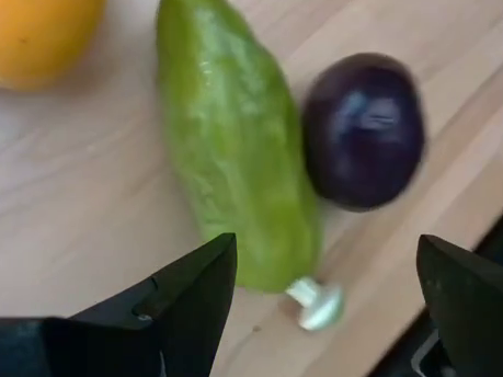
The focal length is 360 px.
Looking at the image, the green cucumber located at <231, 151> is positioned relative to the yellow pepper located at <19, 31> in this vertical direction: down.
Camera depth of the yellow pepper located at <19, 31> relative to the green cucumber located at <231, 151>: closer.
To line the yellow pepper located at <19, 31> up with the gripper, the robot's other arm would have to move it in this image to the right.
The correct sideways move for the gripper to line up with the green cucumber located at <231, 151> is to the left.
